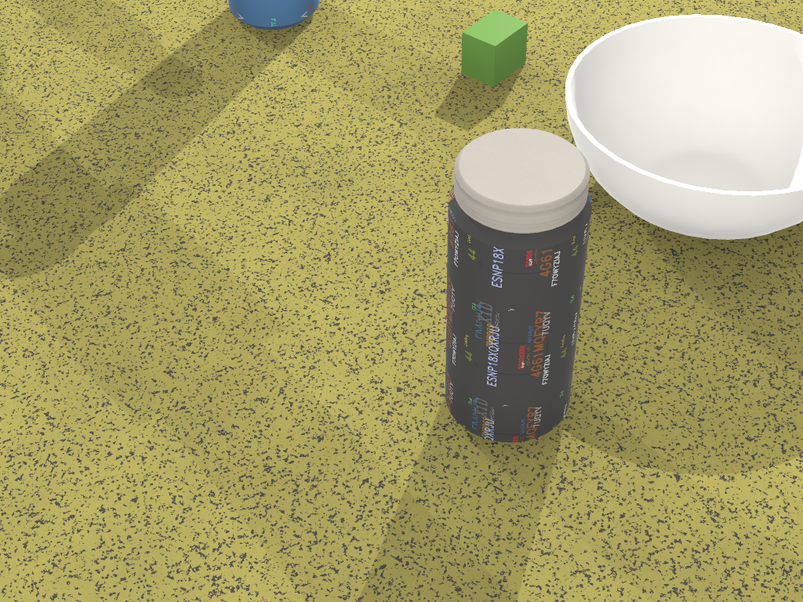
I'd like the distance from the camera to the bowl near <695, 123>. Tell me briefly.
Maybe 77.5 cm.
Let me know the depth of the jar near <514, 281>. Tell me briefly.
Looks like 52.9 cm.
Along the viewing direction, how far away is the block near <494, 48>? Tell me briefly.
Approximately 80.6 cm.
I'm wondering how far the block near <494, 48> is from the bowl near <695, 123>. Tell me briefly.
Looks like 13.6 cm.
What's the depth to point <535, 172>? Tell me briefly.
Around 52.1 cm.
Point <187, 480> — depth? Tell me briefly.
About 59.5 cm from the camera.
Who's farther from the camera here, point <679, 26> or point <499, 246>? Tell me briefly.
Point <679, 26>, I'd say.
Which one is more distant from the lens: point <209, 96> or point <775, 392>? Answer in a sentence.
Point <209, 96>, it's more distant.
